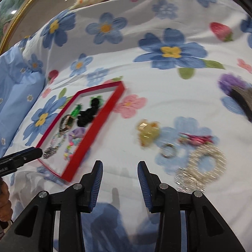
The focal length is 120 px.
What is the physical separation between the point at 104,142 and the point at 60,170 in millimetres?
122

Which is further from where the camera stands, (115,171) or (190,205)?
(115,171)

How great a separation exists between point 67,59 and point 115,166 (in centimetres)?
62.5

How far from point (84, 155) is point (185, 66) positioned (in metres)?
0.38

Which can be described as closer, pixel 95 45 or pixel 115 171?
pixel 115 171

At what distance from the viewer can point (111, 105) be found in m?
0.29

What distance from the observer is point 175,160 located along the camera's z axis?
165mm

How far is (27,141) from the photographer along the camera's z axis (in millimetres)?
374

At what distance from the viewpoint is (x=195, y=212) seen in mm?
50

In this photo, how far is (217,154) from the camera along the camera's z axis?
0.14 m

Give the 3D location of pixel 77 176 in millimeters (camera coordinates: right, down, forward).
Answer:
(-90, 94, 196)

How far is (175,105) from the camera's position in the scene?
229mm

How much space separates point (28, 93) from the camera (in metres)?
0.54

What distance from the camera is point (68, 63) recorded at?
21.27 inches

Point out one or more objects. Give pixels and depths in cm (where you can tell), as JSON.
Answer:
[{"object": "pearl bracelet", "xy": [203, 165]}, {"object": "pink clip", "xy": [196, 138], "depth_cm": 16.0}, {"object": "ring", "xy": [167, 152]}, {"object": "purple hair clip", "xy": [230, 82]}, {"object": "blue pillow", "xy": [4, 93]}, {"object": "tray", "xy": [95, 134], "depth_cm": 24.5}]

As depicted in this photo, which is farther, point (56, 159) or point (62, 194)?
point (56, 159)

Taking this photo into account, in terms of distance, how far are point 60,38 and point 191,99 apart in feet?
2.13

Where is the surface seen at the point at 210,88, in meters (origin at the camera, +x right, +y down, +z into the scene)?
(0.206, -0.095, 0.228)
